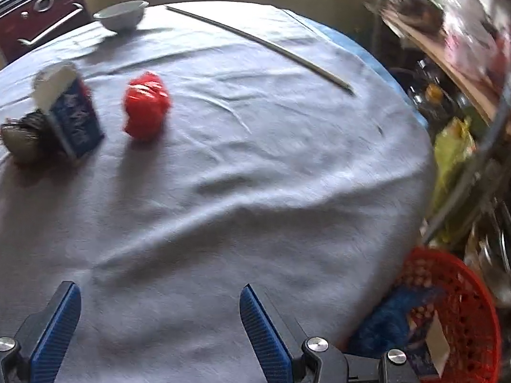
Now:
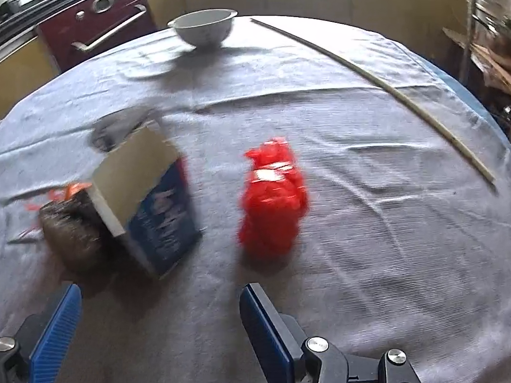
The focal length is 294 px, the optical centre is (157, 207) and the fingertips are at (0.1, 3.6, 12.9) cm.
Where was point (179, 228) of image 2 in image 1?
[86, 123]
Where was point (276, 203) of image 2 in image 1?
[145, 102]
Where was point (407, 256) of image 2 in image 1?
[251, 130]
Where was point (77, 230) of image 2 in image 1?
[23, 133]
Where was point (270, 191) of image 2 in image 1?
[141, 97]
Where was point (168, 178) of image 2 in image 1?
[74, 88]
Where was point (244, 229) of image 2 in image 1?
[127, 125]
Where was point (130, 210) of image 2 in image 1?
[50, 102]
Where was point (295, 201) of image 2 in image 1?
[159, 102]
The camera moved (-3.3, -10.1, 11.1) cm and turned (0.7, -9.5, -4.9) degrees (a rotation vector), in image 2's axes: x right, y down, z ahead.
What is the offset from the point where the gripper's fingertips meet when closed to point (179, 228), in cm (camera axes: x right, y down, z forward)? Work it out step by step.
Same point in image 1: (86, 123)
Lens distortion: too large to triangulate
Depth by eye ~ 18.5 cm
Right of the camera = (x - centre x) * depth / focal length = (179 - 157) * 18.5 / 294 = 1.4 cm
Down from the camera = (y - centre y) * depth / focal length = (228 - 207) * 18.5 / 294 = 1.3 cm
From the fingertips = (right, down, depth) - fingertips = (1.4, 1.3, 18.5) - (0.1, 3.6, 12.9) = (1.3, -2.3, 5.6) cm
If I closed now, would that point be between the fingertips? no
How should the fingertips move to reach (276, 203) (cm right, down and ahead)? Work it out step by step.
Same point in image 1: (145, 102)
Lens distortion: too large to triangulate
Depth by eye ~ 16.5 cm
Right of the camera ~ 7.1 cm
Down from the camera ~ -0.3 cm
From the fingertips = (right, down, depth) - fingertips = (7.1, -0.3, 16.5) - (0.1, 3.6, 12.9) = (7.0, -3.9, 3.6) cm
If I closed now, would that point be between the fingertips? no
